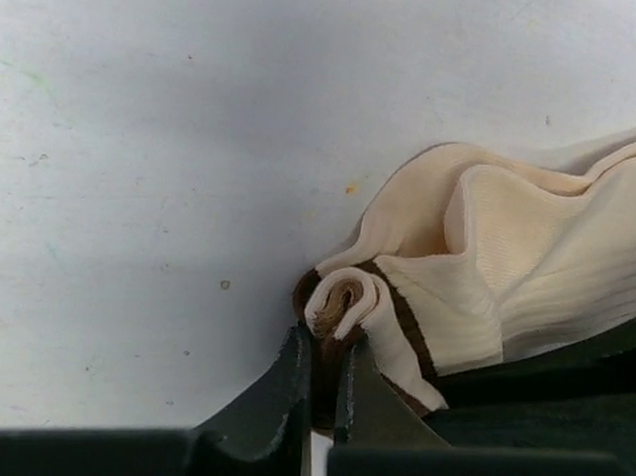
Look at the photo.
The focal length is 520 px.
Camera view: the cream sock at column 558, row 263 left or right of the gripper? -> right
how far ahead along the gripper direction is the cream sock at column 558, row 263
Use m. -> 0.04 m
